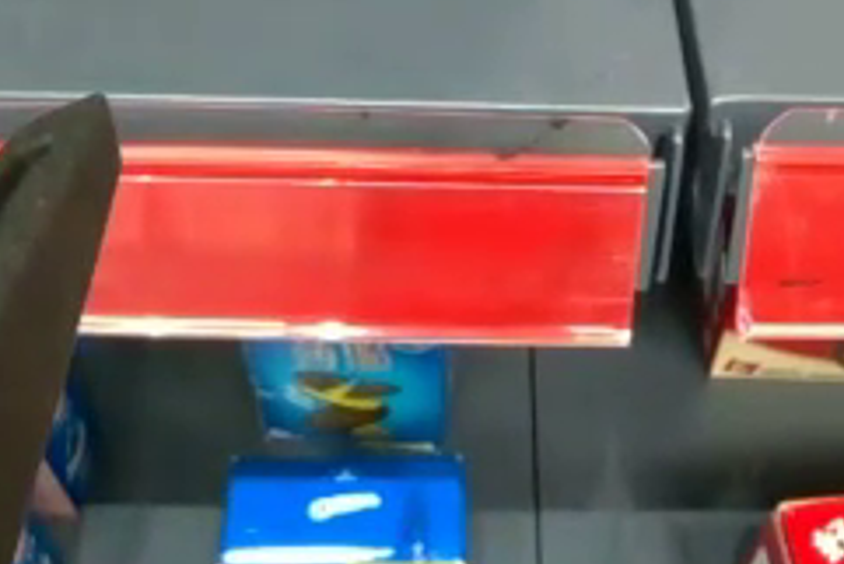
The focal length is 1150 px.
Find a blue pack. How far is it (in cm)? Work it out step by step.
Location: (341, 527)
Edges: (222, 560), (464, 560)
Apparent span = 464 - 222 = 242 px
Physical span ~ 9.8 cm
Depth = focal length * physical span / apparent span = 1150 * 9.8 / 242 = 46.6 cm
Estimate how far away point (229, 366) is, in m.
0.646
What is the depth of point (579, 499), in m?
0.611
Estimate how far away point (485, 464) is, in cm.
62.2
